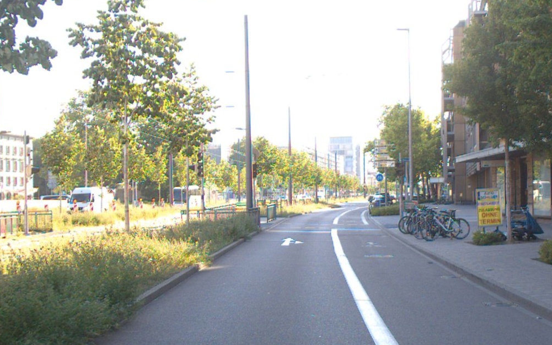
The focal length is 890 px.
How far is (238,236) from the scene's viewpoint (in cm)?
2891

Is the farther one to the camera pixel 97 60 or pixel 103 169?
pixel 103 169

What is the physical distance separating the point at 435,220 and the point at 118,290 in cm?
2120

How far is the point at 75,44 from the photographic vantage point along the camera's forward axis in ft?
62.6

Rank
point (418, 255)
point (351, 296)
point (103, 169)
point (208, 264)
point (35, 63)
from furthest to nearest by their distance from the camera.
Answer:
point (103, 169) → point (418, 255) → point (208, 264) → point (351, 296) → point (35, 63)

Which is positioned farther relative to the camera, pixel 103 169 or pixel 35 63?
pixel 103 169

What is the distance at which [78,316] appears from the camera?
8.36 m

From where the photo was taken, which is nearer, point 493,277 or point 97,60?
point 493,277

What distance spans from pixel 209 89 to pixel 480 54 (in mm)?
8877

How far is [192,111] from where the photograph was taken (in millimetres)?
28666

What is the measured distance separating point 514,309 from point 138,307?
5.41 m

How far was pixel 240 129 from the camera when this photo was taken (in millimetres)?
42969

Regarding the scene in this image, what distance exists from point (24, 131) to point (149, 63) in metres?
23.8

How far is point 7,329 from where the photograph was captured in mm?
8284

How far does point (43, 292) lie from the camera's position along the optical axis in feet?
29.5

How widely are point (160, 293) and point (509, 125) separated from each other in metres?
16.2

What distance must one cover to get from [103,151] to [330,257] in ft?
137

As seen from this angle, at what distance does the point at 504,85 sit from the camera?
26.0m

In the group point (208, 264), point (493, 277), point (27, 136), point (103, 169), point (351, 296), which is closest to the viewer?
point (351, 296)

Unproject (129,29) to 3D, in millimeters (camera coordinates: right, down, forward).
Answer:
(-3108, -2904, 19248)

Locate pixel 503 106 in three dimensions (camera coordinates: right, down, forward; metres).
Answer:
(6.92, -1.92, 26.86)

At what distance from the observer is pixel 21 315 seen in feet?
27.4

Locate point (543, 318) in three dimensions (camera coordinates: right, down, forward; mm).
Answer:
(3542, 1845, 11592)
